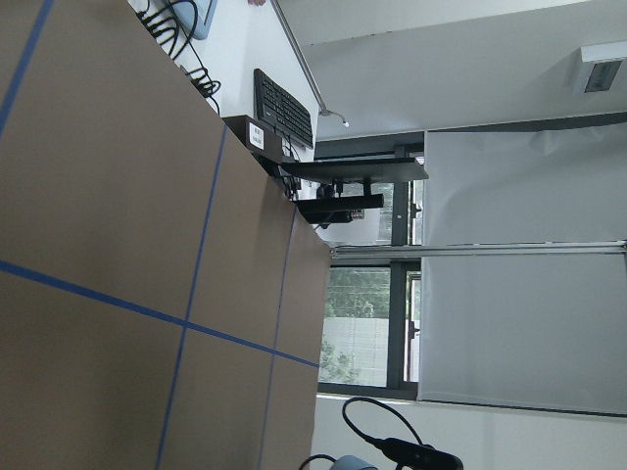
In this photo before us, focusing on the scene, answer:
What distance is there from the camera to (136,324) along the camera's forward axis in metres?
0.634

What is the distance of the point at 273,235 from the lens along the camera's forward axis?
1.020 meters

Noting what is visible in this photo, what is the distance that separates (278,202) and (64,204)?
0.565 meters

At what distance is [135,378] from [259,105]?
0.975m

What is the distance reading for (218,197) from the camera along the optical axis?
0.822 metres

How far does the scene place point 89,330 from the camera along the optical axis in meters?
0.553

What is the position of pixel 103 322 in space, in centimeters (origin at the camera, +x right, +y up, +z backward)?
(-26.5, -10.8, -57.4)

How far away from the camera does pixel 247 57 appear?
4.411 ft

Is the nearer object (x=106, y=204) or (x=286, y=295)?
(x=106, y=204)

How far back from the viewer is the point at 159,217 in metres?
0.675

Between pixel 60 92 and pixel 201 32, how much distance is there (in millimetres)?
655

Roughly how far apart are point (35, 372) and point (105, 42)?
0.399 meters

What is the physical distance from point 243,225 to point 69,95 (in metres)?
0.432

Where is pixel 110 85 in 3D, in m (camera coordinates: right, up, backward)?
(-0.258, 0.193, -0.578)

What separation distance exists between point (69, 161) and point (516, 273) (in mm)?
1963

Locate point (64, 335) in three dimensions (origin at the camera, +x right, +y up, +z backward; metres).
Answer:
(-0.284, -0.112, -0.517)

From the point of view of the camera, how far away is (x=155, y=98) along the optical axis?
66.2cm

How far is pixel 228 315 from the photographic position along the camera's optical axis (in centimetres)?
85.4

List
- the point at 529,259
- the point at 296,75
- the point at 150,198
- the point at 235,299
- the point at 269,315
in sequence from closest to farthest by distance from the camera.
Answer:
1. the point at 150,198
2. the point at 235,299
3. the point at 269,315
4. the point at 296,75
5. the point at 529,259

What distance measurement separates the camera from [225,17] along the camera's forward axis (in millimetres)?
1213

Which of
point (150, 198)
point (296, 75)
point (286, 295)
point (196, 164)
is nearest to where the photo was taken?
point (150, 198)
